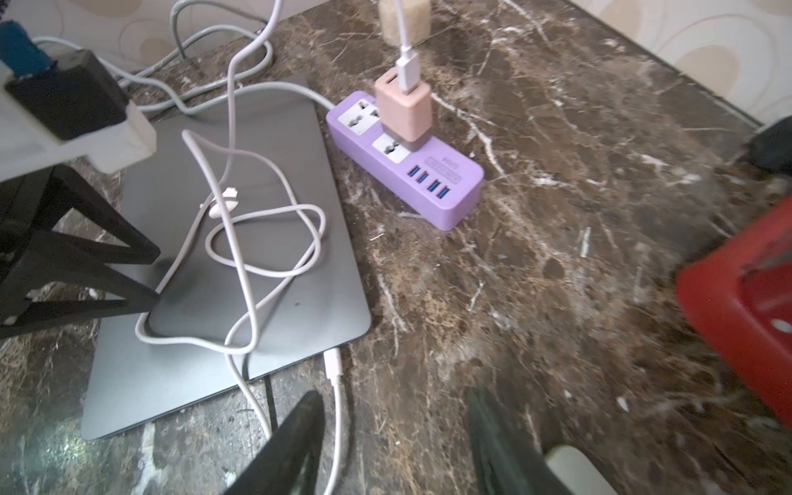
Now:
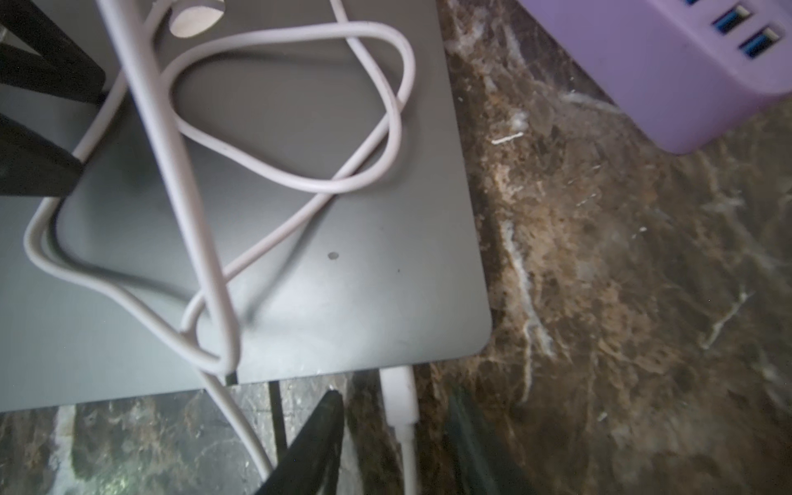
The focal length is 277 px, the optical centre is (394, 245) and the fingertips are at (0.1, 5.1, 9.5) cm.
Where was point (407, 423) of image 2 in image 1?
[336, 375]
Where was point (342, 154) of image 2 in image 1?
[296, 259]
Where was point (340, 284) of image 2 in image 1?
[300, 317]
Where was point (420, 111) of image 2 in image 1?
[331, 235]
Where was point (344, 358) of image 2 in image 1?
[306, 351]
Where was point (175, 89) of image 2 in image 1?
[213, 242]
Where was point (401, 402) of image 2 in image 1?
[333, 365]
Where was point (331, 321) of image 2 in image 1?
[298, 335]
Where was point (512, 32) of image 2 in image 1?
[374, 190]
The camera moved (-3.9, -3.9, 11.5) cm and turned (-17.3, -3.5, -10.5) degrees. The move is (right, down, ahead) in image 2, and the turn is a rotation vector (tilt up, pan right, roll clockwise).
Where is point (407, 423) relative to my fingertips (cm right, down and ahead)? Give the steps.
Match in image 1: (336, 375)
Lens distortion: small
With the camera's turn undone = (336, 375) rotated by (17.3, 3.5, 10.5) degrees = (344, 273)
Shift in y = 273 - 423 = -150 px
Pixels from centre = 273 - 245 = 28 px
Depth = (focal length × move down - pixels from centre × move ahead) / shift = (277 × (-3.9) - 28 × 11.5) / (-150) = (-1080.3 - 322) / (-150) = -1402.3 / (-150) = 9.3 cm
Right of the camera ≈ 0.4 cm
Down from the camera ≈ 5.6 cm
Offset = (right, down, depth) - fingertips = (0.4, 5.6, 9.3) - (0.1, 5.1, 9.5) = (0.3, 0.5, -0.2) cm
Would closing now pinch that exact spot? yes
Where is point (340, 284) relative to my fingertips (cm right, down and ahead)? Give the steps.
Match in image 1: (300, 317)
Lens distortion: small, but non-square pixels can throw off triangulation
Depth ≈ 9.7 cm
Right of the camera = (x - centre x) × depth / focal length = (340 - 394) × 9.7 / 277 = -1.9 cm
Down from the camera = (y - centre y) × depth / focal length = (284 - 245) × 9.7 / 277 = 1.4 cm
Offset = (right, down, depth) - fingertips = (-1.9, 1.4, 9.7) - (0.1, 5.1, 9.5) = (-2.0, -3.7, 0.2) cm
Would closing now pinch that exact spot? no
